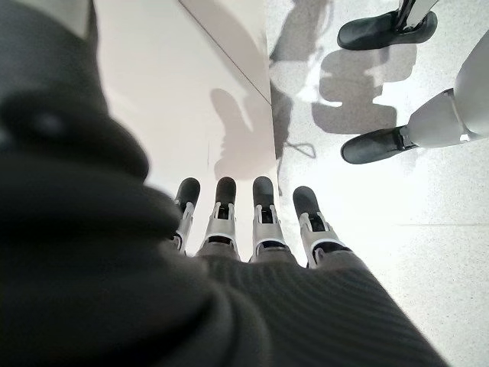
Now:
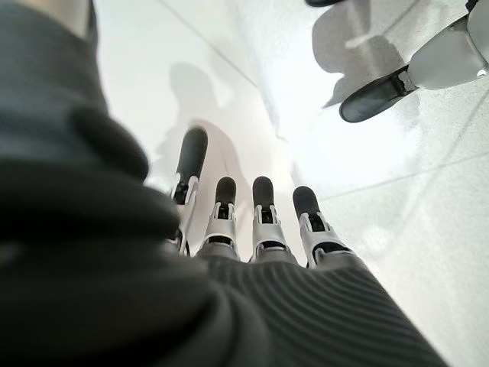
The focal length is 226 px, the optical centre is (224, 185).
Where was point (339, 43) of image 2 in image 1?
[356, 89]
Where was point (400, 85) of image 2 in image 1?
[400, 139]
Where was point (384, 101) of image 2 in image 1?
[383, 150]
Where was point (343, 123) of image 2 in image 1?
[343, 162]
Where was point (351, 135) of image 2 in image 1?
[346, 174]
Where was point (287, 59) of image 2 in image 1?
[306, 90]
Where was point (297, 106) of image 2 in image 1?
[304, 135]
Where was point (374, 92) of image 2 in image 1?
[375, 141]
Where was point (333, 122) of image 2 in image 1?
[333, 160]
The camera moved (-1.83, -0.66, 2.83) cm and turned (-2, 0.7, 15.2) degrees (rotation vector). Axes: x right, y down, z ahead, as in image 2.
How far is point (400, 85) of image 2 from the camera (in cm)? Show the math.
Match in image 1: (400, 139)
Lens distortion: small
Without the rotation = (400, 139) rotated by (2, -0.7, -15.2) degrees = (378, 87)
Disparity in x = 378 - 400 = -22 px
Pixels from centre = 378 - 224 = 154 px
Depth = (focal length * move right - pixels from centre * move ahead) / disparity = (226 * (-1.83) - 154 * 2.83) / (-22) = (-413.58 - 435.82) / (-22) = -849.4 / (-22) = 38.6 cm
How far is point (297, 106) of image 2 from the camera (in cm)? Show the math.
Match in image 1: (304, 135)
Lens distortion: small
Without the rotation = (304, 135) rotated by (2, -0.7, -15.2) degrees = (285, 108)
Disparity in x = 285 - 297 = -12 px
Pixels from centre = 285 - 224 = 61 px
Depth = (focal length * move right - pixels from centre * move ahead) / disparity = (226 * (-1.83) - 61 * 2.83) / (-12) = (-413.58 - 172.63) / (-12) = -586.21 / (-12) = 48.9 cm
